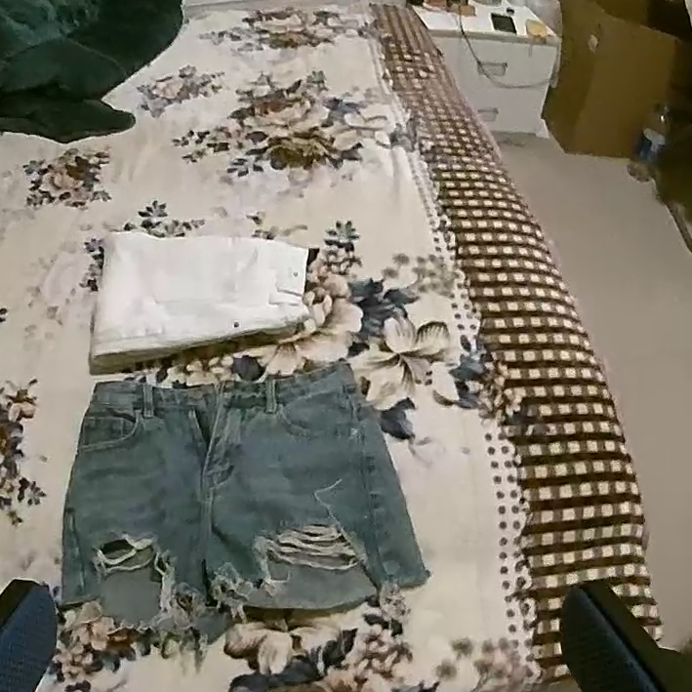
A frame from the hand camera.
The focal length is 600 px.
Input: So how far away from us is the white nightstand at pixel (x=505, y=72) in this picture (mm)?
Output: 1783
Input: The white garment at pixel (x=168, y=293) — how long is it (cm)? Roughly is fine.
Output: 33
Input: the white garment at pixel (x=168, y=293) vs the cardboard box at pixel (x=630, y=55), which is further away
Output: cardboard box
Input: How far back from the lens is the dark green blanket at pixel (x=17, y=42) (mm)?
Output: 1185
